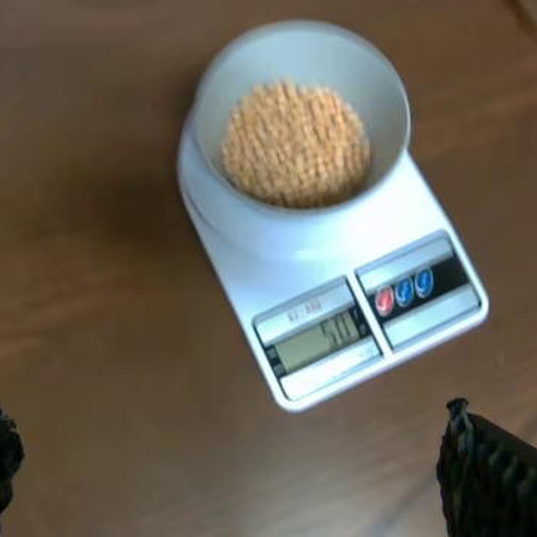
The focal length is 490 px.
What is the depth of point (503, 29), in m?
0.379
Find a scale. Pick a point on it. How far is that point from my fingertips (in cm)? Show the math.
Where the fingertips would meet: pixel (228, 440), depth ≈ 9.5 cm
Scale: pixel (351, 281), depth ≈ 31.0 cm
Ahead = object depth - fingertip depth = 31.0 - 9.5 = 21.5 cm
Right of the fingertips ≈ 7.6 cm
Down from the fingertips ≈ -2.6 cm
Straight-line distance = √(ahead² + right² + down²) = √(21.5² + 7.6² + (-2.6)²) = 23.0 cm
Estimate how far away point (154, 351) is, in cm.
32.4
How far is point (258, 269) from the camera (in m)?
0.311
